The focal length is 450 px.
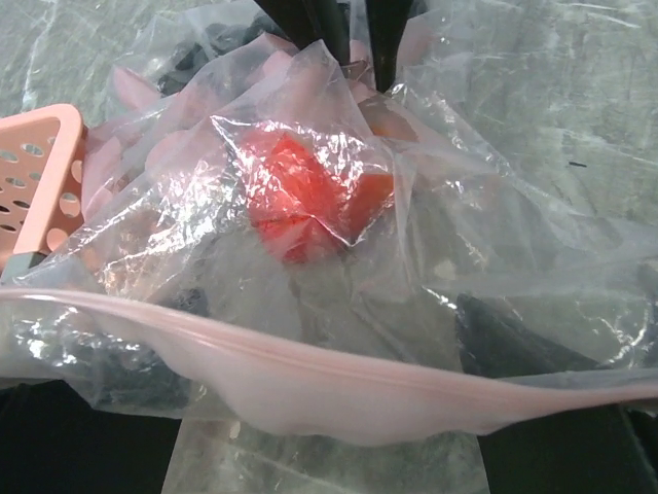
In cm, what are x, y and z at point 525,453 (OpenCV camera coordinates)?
(4.0, 4.2, 8.8)

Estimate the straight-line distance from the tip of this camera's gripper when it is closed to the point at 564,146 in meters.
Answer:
0.122

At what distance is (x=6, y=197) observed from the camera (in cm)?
22.9

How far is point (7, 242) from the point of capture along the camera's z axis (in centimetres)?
27.1

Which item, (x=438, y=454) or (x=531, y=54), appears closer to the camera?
(x=438, y=454)

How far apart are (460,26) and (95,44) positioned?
11.56 inches

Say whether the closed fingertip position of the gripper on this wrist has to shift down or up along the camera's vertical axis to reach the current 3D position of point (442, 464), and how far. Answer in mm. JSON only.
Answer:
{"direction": "down", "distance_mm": 56}

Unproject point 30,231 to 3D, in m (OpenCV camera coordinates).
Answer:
(-0.096, -0.005, 0.146)

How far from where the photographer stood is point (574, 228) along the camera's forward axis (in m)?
0.176

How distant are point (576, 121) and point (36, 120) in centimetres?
22.3

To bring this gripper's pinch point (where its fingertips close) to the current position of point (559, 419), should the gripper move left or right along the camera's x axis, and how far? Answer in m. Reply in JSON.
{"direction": "right", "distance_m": 0.039}

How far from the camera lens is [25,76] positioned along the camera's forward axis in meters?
0.382

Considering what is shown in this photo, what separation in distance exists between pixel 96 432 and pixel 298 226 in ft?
0.243

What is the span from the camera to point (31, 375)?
0.080 meters

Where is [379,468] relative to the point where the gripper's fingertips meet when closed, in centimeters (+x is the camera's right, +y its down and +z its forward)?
(1.8, 6.0, 0.6)

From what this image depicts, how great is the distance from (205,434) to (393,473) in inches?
3.15

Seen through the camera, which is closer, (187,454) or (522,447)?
(522,447)

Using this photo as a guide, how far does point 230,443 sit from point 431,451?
0.263 ft

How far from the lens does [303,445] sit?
0.552 feet

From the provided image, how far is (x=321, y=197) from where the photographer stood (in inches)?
5.43

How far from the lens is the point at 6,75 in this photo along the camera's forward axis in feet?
1.292

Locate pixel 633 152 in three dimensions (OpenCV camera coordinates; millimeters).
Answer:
(123, -38, 172)

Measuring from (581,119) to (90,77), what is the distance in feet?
1.109

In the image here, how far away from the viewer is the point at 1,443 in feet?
0.210

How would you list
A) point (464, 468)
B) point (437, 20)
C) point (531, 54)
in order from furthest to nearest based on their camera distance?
point (437, 20)
point (531, 54)
point (464, 468)

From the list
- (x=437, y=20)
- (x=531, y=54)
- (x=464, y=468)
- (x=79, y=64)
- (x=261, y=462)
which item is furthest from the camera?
(x=79, y=64)

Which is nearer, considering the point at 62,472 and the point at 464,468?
the point at 62,472
